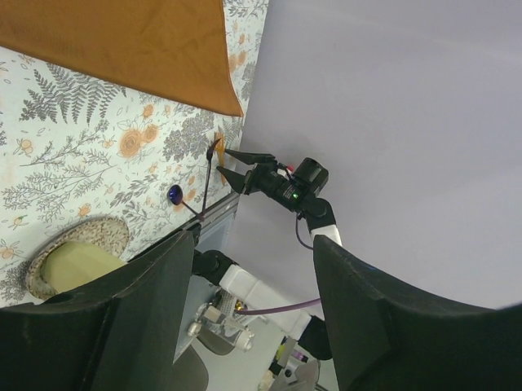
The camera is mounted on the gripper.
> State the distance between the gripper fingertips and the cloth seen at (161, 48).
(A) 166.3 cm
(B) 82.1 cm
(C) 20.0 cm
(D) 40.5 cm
(D)
